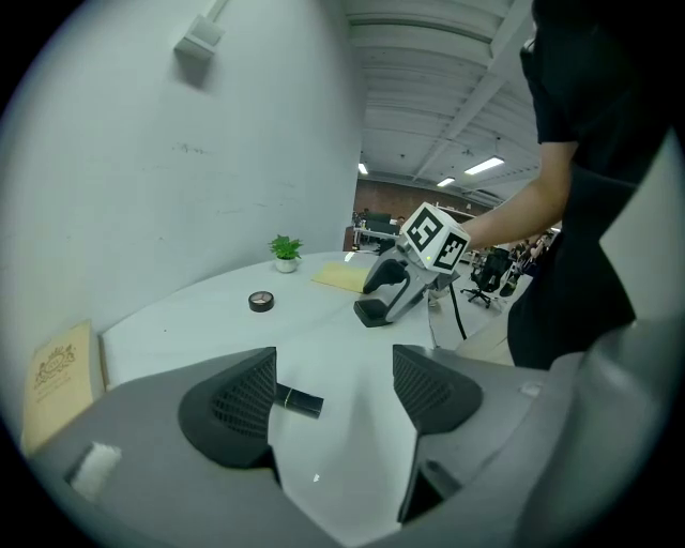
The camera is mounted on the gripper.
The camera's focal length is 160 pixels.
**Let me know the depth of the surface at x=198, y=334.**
around 20.4 cm

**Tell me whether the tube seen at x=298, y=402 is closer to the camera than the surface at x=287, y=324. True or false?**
true

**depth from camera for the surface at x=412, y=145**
around 304.1 cm

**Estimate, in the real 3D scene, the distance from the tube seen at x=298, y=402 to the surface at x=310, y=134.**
around 98.7 cm

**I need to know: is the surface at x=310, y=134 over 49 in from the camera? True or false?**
false

